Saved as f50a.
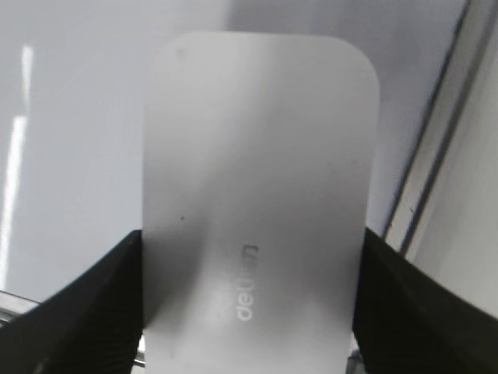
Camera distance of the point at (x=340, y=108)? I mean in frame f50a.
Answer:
9.5 centimetres
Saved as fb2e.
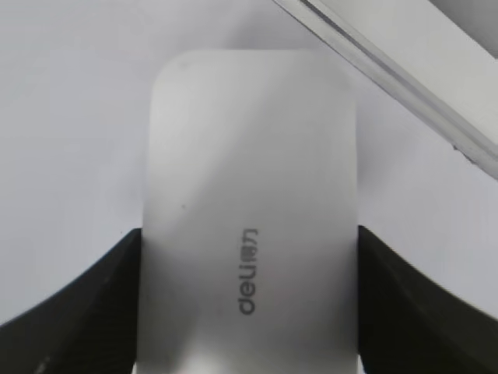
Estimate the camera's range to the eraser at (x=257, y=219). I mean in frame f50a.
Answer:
10.1 centimetres
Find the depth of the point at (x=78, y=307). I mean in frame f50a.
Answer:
7.6 centimetres
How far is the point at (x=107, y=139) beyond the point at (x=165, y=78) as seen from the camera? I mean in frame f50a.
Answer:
11.6 centimetres
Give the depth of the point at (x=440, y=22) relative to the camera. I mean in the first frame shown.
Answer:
17.7 centimetres
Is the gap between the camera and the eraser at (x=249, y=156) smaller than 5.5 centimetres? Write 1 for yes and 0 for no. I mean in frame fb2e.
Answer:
0
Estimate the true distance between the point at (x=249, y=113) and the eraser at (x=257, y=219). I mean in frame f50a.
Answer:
2.8 centimetres
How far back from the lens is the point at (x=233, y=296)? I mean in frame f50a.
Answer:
10.6 centimetres
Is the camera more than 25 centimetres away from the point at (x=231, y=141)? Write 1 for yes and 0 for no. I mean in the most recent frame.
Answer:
0
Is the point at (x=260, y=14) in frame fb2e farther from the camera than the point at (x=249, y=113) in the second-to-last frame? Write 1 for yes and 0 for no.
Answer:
1
